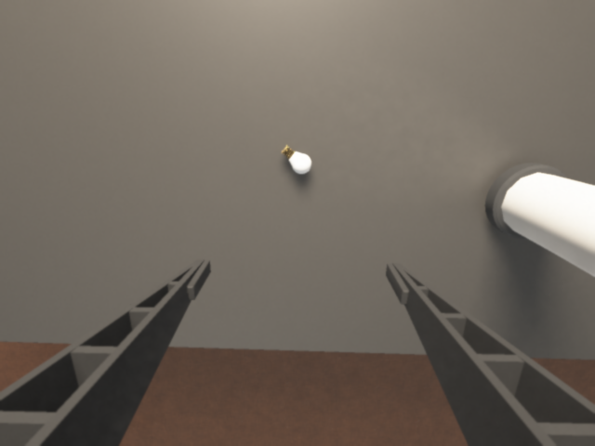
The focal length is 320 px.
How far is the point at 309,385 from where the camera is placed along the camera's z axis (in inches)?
57.36

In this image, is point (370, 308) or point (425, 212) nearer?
point (425, 212)

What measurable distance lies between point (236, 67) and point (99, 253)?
29.0 cm

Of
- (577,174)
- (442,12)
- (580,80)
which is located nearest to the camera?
(442,12)

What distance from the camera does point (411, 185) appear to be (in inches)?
15.36

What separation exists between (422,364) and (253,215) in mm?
1344

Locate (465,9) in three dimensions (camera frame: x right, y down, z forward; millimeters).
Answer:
(172, -218, 330)

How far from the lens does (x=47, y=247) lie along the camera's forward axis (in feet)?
1.362

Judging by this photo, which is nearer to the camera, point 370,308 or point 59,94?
point 59,94

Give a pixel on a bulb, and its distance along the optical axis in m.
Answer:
(297,160), 0.360 m

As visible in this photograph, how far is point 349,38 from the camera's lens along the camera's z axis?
1.110 feet

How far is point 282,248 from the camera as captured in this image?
41.7 centimetres

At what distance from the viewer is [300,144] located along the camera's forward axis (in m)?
0.374

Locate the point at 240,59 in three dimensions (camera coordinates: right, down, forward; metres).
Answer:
(-0.061, -0.175, 0.344)

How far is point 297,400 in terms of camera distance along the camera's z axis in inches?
58.48

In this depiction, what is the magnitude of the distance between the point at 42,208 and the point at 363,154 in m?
0.398

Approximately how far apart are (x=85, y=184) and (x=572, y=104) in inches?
22.37

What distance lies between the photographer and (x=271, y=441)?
1.572 metres
